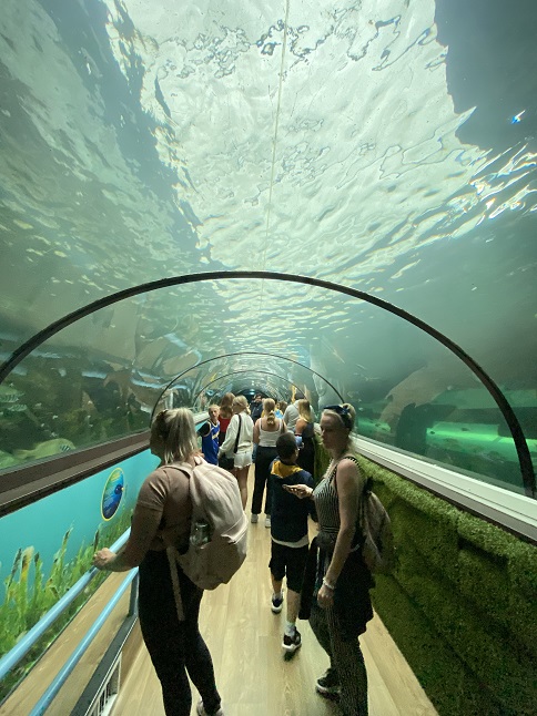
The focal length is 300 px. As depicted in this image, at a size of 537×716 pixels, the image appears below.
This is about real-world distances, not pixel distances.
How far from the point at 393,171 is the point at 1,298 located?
448 centimetres

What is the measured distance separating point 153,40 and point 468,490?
430cm

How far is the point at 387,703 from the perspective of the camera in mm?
2266

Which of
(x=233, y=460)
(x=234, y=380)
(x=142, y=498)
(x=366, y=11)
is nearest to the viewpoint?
(x=142, y=498)

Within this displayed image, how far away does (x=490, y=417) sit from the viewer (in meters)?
5.71

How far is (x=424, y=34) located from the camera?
7.89 ft

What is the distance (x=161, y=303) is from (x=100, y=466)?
3.27m

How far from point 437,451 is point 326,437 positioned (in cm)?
608

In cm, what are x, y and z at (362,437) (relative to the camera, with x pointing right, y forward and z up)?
(203, 650, -172)

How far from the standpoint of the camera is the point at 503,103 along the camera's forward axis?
2.93 metres

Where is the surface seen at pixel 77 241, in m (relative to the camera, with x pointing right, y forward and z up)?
(-2.30, 3.59, 1.40)

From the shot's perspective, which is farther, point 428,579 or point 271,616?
point 271,616

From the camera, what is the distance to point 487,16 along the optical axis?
7.94 feet

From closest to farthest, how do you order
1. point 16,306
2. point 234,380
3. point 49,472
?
point 49,472 → point 16,306 → point 234,380

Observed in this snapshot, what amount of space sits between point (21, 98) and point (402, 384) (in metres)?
9.70

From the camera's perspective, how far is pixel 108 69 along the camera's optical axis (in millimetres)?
2379

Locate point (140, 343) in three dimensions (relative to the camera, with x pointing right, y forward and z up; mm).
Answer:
(-2636, 6160, 308)

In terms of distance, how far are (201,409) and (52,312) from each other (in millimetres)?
11187

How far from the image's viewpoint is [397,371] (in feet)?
31.3

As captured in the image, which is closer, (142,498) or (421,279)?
(142,498)

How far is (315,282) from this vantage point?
11.7ft

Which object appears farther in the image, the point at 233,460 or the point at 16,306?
the point at 233,460

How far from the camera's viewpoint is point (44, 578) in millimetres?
2254
